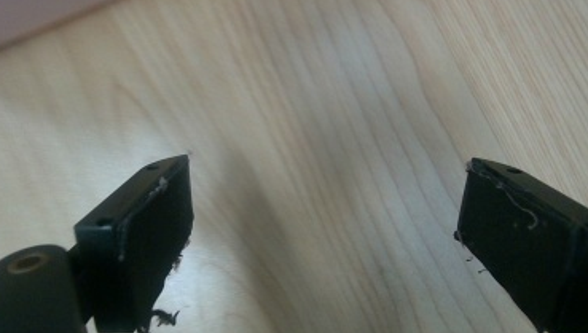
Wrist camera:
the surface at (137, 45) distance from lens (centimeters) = 13.3
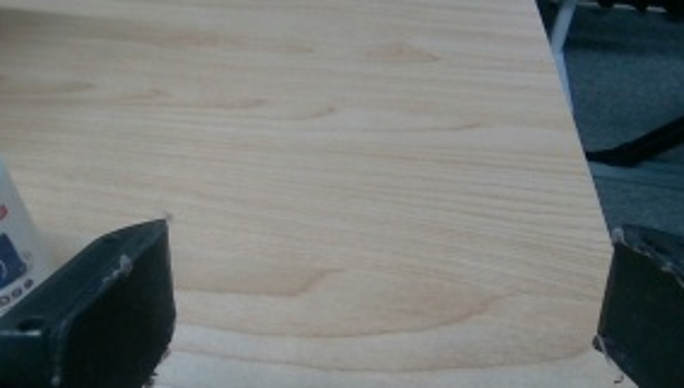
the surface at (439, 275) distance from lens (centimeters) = 16.4
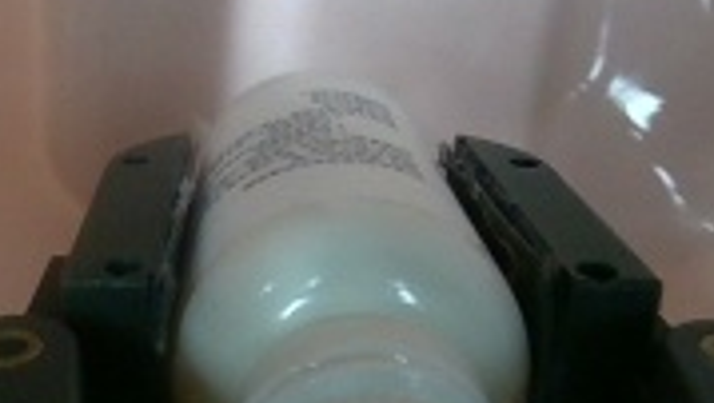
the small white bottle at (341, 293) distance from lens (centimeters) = 7.1
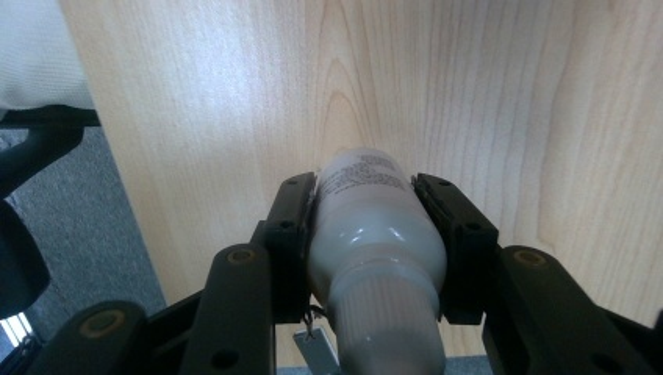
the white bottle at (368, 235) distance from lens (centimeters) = 7.0
